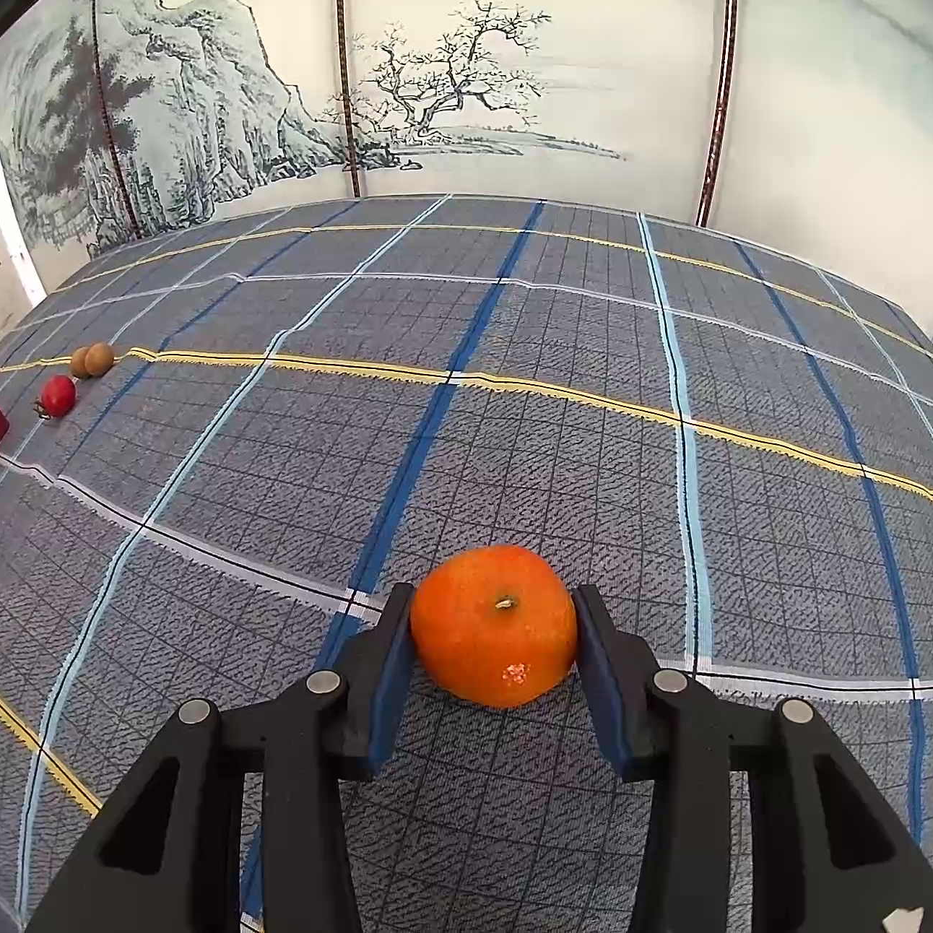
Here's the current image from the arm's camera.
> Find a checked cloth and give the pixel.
column 568, row 399
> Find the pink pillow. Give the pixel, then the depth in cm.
Not in view
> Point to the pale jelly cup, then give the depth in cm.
No pale jelly cup in view
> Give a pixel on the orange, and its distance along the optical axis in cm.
column 494, row 625, 9 centimetres
